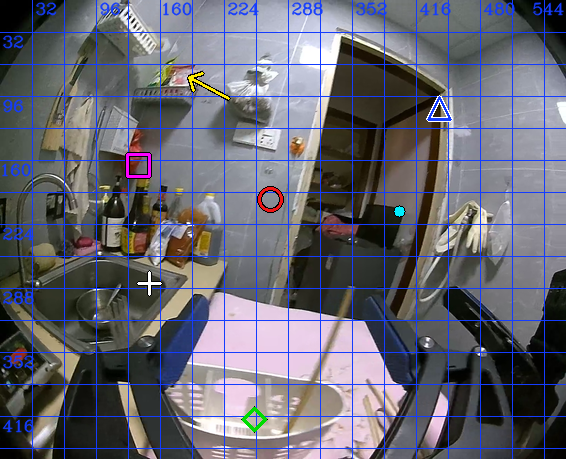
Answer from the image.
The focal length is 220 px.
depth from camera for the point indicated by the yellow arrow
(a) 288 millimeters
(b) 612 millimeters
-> (b) 612 millimeters
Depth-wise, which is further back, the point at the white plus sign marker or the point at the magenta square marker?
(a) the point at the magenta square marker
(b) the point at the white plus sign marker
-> (a) the point at the magenta square marker
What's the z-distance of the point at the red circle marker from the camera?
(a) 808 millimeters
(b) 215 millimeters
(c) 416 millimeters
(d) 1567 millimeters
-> (a) 808 millimeters
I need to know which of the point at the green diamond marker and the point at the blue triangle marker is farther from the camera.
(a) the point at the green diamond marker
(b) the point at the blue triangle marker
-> (b) the point at the blue triangle marker
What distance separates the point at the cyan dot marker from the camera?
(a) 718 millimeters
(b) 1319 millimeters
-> (b) 1319 millimeters
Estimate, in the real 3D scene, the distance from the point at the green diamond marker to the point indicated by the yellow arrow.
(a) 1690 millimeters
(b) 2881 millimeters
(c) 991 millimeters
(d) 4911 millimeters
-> (c) 991 millimeters
